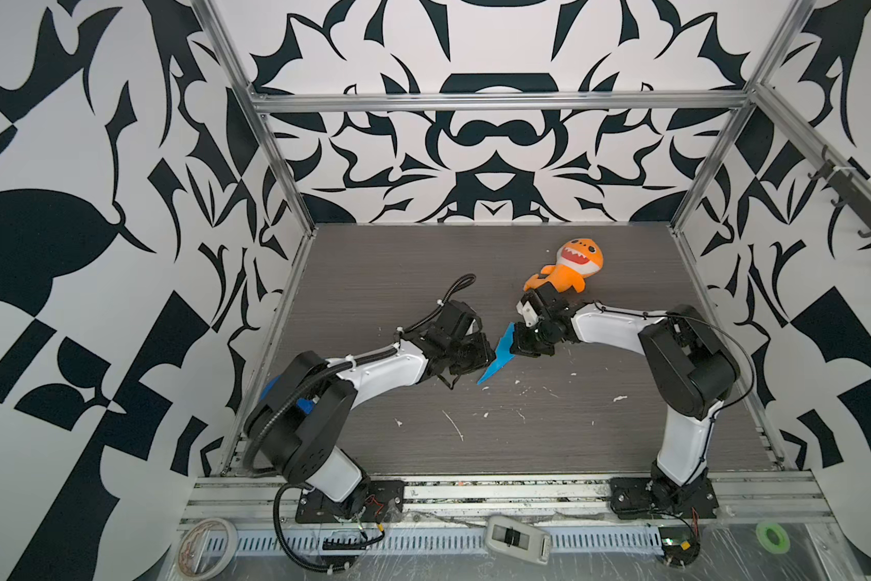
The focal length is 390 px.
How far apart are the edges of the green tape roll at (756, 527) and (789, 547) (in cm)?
5.6
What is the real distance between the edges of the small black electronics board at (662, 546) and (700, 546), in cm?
6.5
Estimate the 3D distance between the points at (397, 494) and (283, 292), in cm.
67.9
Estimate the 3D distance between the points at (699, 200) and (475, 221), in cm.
69.0
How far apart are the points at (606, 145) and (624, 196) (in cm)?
20.0
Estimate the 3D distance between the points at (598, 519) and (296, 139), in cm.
112.9
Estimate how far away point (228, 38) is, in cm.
84.9
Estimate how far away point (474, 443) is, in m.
0.833
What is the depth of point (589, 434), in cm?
84.2
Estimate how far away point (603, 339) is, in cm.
66.5
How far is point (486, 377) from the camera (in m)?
0.905
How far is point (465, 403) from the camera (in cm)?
88.7
